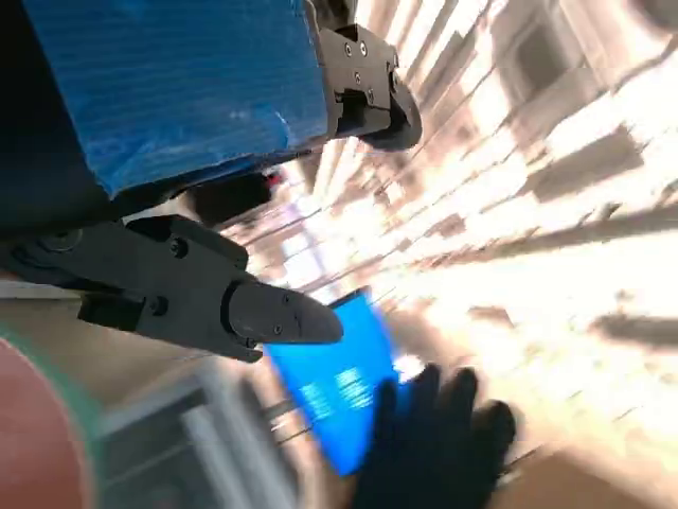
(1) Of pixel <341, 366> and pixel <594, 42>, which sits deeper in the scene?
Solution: Pixel <594, 42> sits farther back.
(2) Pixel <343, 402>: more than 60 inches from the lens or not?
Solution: no
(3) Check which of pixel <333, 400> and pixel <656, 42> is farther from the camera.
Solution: Pixel <656, 42>, it's more distant.
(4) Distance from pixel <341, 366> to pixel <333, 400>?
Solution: About 3.9 inches, straight-line.
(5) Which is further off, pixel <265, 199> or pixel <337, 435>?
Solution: Pixel <265, 199> is deeper.
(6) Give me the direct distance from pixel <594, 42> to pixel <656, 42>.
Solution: About 12.1 inches apart.
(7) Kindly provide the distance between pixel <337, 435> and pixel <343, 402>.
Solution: I'd say 3.6 inches.
